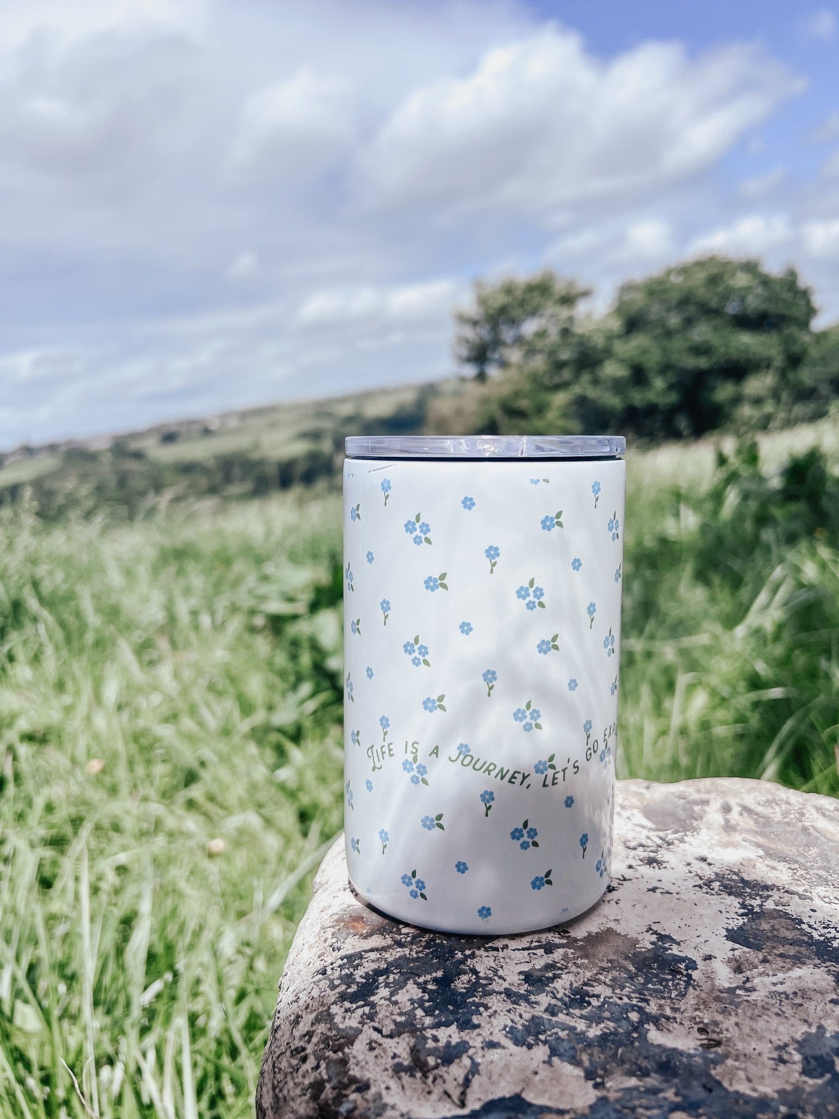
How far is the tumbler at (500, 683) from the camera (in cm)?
20.6
